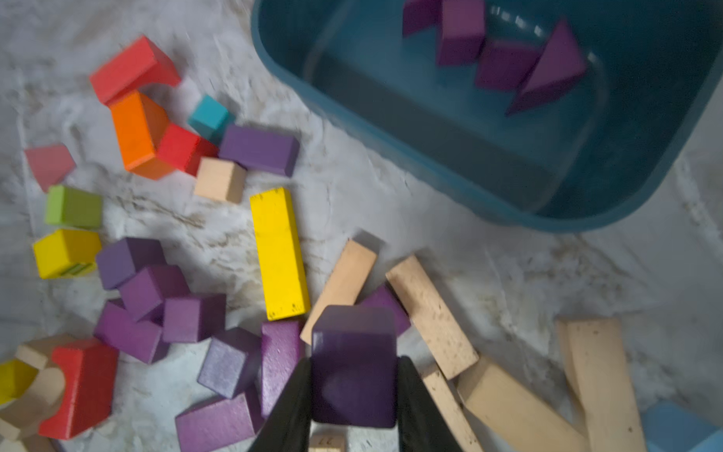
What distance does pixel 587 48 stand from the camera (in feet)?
0.626

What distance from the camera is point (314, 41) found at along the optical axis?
0.217 metres

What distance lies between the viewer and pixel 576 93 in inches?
7.69

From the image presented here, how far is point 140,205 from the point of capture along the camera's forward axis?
0.230m

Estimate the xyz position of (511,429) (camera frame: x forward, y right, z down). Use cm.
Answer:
(15.3, 8.5, 10.8)

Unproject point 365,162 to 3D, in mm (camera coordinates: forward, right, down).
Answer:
(211, 3, -48)

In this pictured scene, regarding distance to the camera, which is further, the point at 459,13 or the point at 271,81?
the point at 271,81

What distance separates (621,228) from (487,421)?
15.2 centimetres

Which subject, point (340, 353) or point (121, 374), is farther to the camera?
point (121, 374)

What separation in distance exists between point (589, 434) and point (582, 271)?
91 mm

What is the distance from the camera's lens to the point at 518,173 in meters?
0.194

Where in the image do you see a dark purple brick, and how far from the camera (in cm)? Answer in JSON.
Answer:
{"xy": [352, 354], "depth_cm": 8.9}

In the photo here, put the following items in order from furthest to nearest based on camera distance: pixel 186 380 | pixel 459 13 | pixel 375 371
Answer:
1. pixel 186 380
2. pixel 459 13
3. pixel 375 371

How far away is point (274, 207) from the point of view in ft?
0.656

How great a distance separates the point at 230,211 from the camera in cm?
22.0

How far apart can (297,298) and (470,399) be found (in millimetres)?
124

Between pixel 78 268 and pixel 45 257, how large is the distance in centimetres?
2.1

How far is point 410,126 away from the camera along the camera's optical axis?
0.206 m
